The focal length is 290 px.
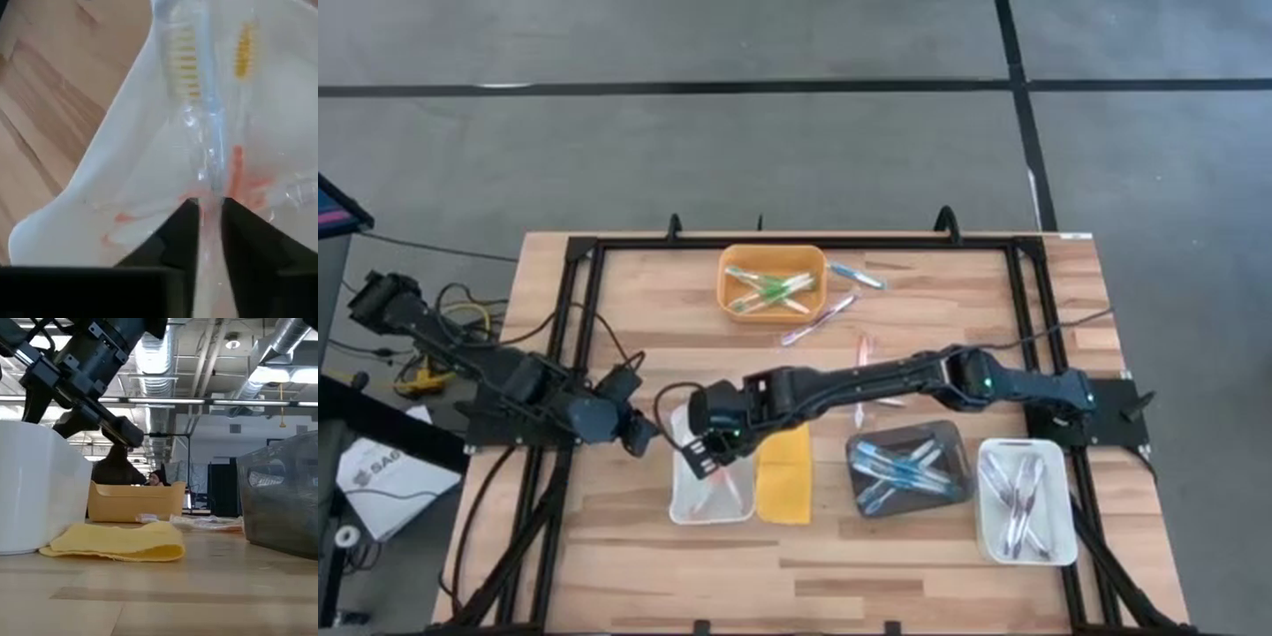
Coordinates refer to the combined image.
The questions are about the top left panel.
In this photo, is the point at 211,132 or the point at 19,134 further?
the point at 19,134

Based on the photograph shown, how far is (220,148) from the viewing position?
0.561 ft

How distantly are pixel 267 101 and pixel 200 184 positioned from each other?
65 mm

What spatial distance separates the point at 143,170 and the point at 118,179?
0.87 inches

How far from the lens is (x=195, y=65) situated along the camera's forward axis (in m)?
0.174

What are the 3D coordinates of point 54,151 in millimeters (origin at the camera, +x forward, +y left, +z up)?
(255, 90, 6)

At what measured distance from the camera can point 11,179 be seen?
29.3 cm

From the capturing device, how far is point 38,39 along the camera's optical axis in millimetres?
251

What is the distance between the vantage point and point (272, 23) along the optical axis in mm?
151

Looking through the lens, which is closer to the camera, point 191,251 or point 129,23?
point 191,251

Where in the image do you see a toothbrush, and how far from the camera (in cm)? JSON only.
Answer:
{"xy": [208, 132], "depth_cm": 17.4}

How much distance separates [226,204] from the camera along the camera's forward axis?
0.096 metres

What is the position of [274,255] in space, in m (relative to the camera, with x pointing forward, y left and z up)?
(0.061, -0.025, -0.021)

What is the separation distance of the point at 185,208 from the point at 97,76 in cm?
16.0

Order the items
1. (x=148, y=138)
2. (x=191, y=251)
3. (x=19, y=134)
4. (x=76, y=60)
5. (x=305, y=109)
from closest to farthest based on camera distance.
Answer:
1. (x=191, y=251)
2. (x=305, y=109)
3. (x=148, y=138)
4. (x=76, y=60)
5. (x=19, y=134)

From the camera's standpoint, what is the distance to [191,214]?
8.6 cm

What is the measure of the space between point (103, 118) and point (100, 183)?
0.048 meters

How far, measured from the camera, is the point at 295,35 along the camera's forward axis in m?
0.146
